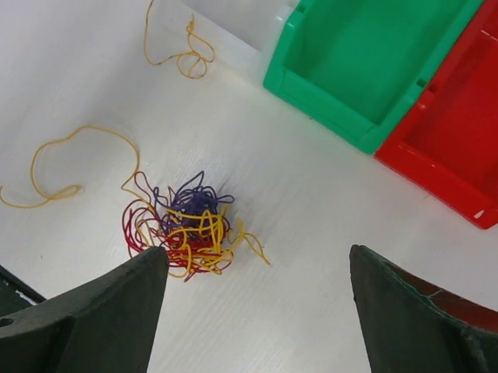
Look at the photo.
Laterally, the green tray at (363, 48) lies away from the gripper tips by 10.4 cm to the right.
Along where the gripper points, the separation between its tips and the green tray is 27.7 cm.
